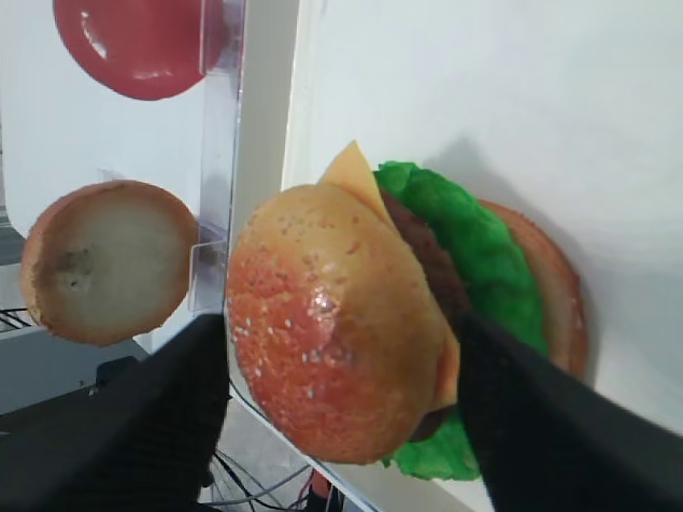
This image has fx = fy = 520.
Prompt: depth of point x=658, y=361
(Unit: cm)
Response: Measured from the camera, point x=658, y=361 is 16.5cm away.

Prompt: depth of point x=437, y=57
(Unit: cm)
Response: Measured from the camera, point x=437, y=57 is 20.1cm away.

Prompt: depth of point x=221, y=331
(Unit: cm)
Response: Measured from the camera, point x=221, y=331 is 11.4cm away.

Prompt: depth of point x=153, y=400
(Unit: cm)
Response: Measured from the camera, point x=153, y=400 is 8.2cm away.

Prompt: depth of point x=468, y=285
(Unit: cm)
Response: Measured from the camera, point x=468, y=285 is 17.3cm away.

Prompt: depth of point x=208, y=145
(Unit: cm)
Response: Measured from the camera, point x=208, y=145 is 28.0cm away.

